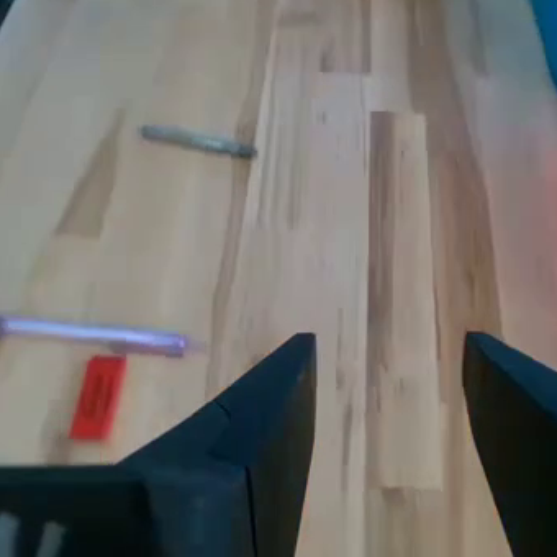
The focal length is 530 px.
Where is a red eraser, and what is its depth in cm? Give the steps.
Location: (104, 374)
Opposite edges: (88, 439), (110, 355)
Size in the image = sqrt((110 - 88)**2 + (439 - 355)**2) = 87 px
True size ~ 4.8 cm
Depth = focal length * true size / size in the image = 530 * 4.8 / 87 = 29.2 cm
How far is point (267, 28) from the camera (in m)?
0.46
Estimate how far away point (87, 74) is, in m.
0.42
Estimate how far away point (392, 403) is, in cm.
31.6
